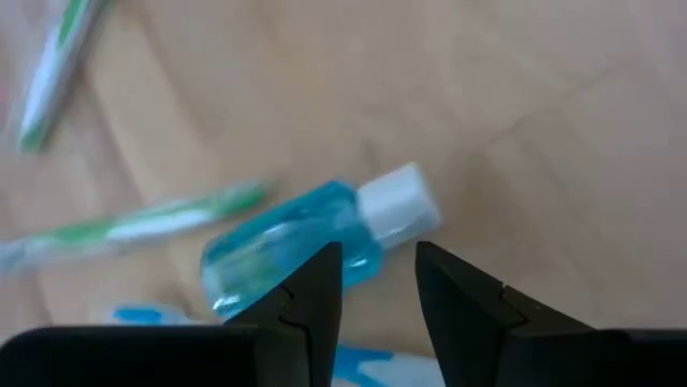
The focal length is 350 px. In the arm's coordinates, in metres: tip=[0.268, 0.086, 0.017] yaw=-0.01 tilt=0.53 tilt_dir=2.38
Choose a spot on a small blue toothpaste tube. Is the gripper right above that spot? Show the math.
Small blue toothpaste tube: at (295, 246)
Where the gripper would land: (384, 250)
Gap right in the image ≈ -0.029 m
Gap up in the image ≈ 0.001 m
Image right, in the arm's axes = (cos(yaw), sin(yaw)) = (cos(-0.01), sin(-0.01)) = (1.000, -0.010)
Image up, in the arm's axes = (-sin(yaw), cos(yaw)) = (0.010, 1.000)
Move = gap right * image right + gap up * image up = -0.029 * (1.000, -0.010) + 0.001 * (0.010, 1.000) = (-0.029, 0.001) m
New position = tip + move = (0.268, 0.086) + (-0.029, 0.001) = (0.239, 0.087) m
Length of the move = sqrt((-0.029)^2 + 0.001^2) = 0.029 m
Lined up (within 0.02 m)? 0.029 >= 0.02, so no
